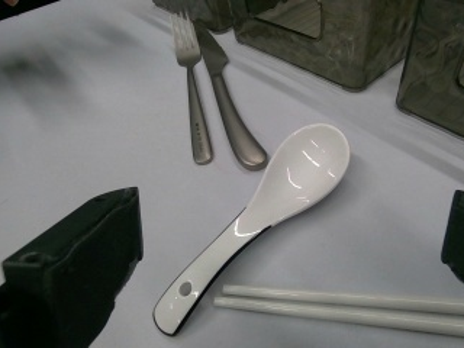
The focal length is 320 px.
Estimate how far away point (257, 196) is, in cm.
17.1
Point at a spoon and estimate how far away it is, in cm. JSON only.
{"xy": [309, 163], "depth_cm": 17.4}
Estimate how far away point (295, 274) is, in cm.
15.0
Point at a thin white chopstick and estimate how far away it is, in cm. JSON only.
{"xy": [458, 308], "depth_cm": 12.9}
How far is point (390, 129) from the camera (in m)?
0.203
